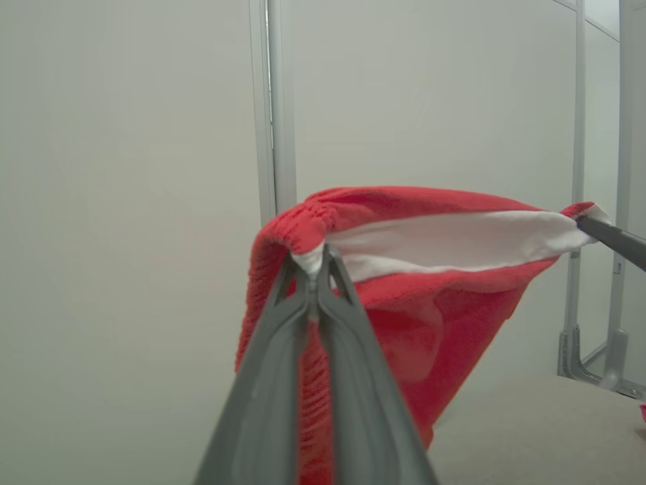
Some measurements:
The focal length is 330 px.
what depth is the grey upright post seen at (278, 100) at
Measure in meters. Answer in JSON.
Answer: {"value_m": 0.568}
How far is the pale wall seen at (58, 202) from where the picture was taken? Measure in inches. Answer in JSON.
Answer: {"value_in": 16.6}
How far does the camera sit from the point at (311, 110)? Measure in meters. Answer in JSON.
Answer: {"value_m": 0.605}
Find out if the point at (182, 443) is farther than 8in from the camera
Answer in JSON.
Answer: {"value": true}
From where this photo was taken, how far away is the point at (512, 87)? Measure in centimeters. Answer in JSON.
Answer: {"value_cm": 88.8}
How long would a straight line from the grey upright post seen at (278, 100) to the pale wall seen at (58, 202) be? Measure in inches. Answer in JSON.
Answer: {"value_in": 14.2}
